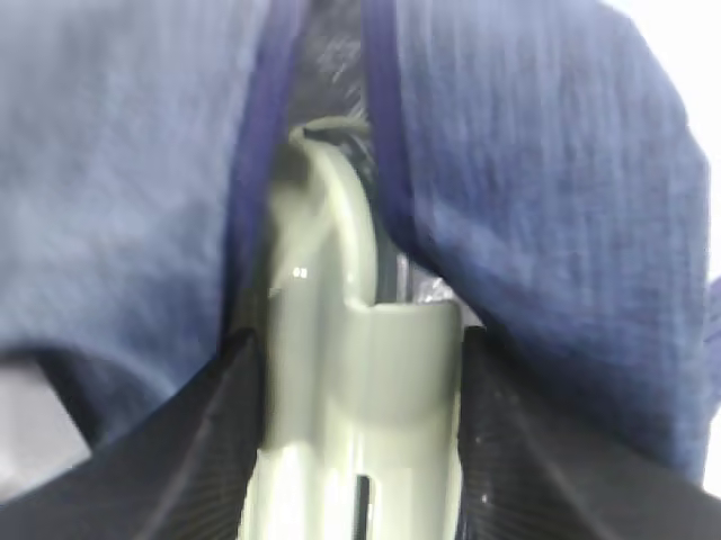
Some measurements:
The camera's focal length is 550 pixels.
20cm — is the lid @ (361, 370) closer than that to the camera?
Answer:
Yes.
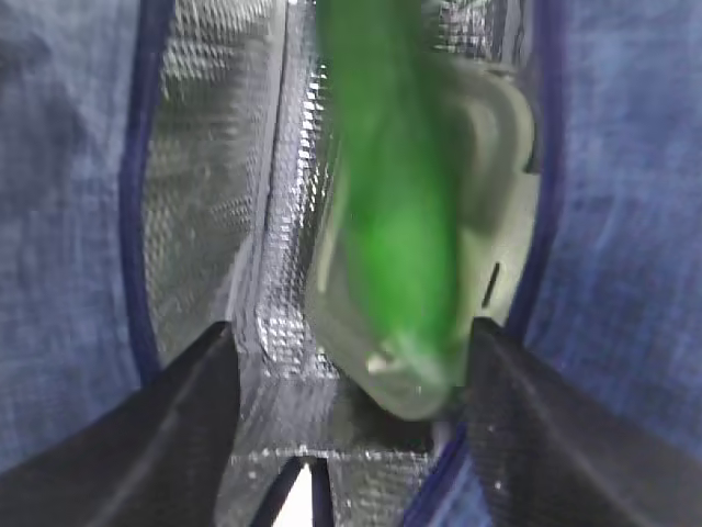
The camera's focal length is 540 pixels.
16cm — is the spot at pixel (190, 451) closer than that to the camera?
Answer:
Yes.
